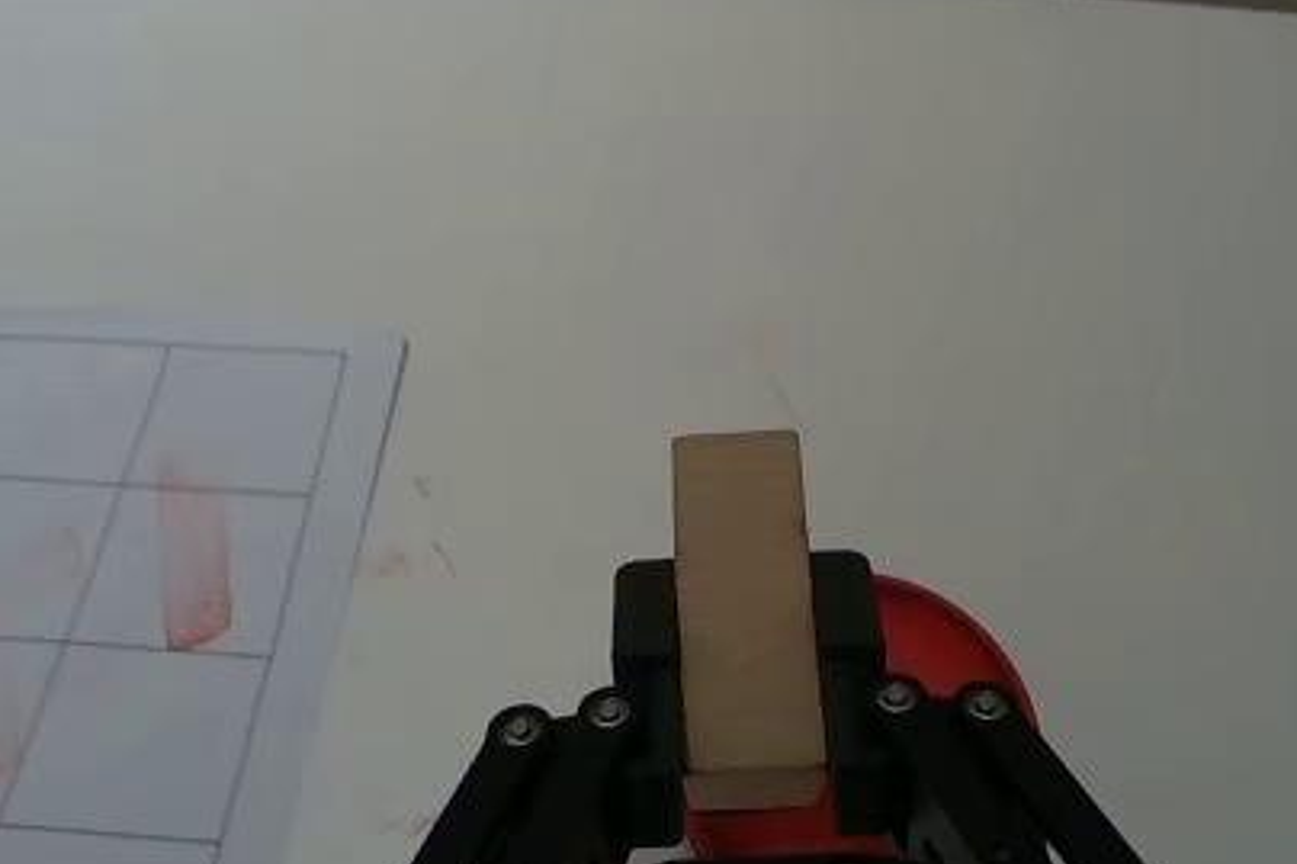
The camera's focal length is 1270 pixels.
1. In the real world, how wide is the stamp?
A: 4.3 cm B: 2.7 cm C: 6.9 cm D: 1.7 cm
D
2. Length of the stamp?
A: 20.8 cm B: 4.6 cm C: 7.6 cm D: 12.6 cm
B
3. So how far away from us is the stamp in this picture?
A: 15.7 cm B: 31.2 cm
A
